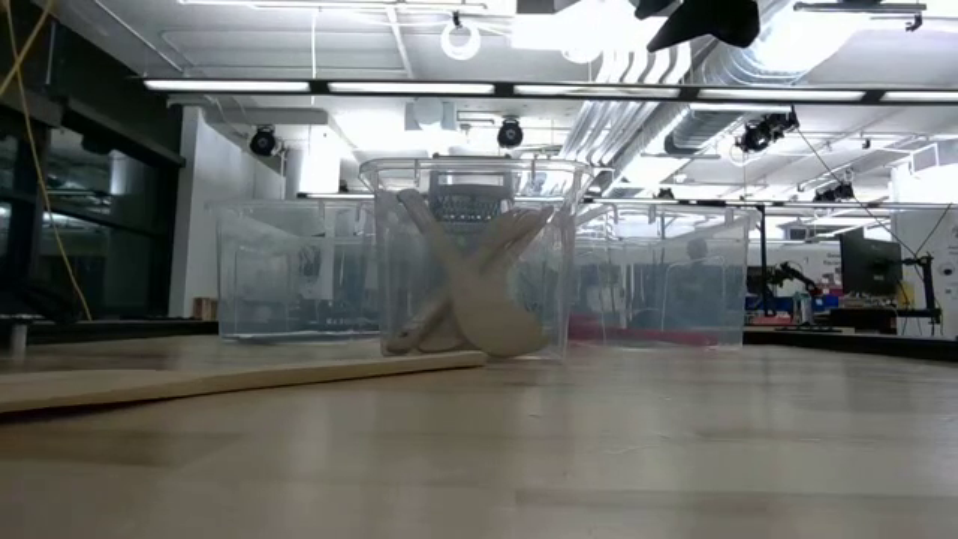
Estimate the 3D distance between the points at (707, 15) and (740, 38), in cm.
5.1
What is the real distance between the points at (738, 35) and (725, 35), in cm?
2.7
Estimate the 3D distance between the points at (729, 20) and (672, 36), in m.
0.051
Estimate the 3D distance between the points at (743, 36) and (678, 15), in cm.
6.9
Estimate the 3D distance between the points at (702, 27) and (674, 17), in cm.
3.0
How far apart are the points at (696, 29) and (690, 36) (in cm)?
0.8
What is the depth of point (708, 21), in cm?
44.4
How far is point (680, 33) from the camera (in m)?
0.451
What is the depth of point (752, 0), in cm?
45.9
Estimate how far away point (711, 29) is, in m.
0.452
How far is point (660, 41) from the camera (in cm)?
45.8
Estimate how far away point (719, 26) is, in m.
0.450
